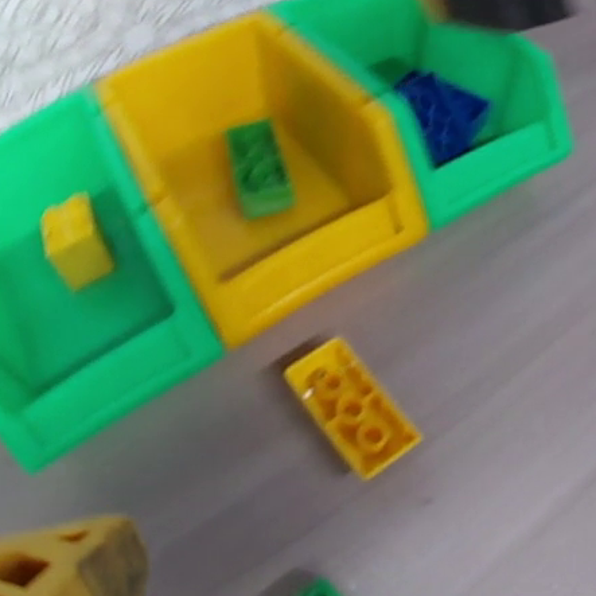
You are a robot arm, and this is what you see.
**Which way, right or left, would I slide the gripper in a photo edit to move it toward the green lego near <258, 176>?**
left

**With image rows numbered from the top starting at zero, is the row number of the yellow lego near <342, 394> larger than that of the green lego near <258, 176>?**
yes

